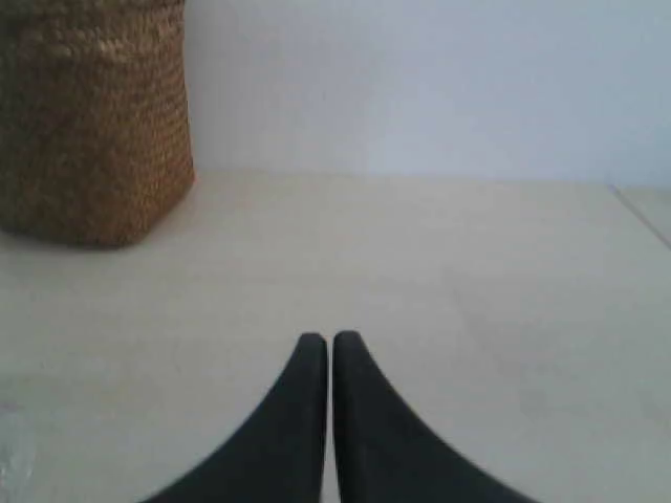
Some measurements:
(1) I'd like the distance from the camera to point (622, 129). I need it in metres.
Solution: 0.645
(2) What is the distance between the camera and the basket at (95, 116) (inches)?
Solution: 16.8
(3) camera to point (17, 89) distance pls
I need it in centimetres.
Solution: 39.4
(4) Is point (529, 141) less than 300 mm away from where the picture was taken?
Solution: No.
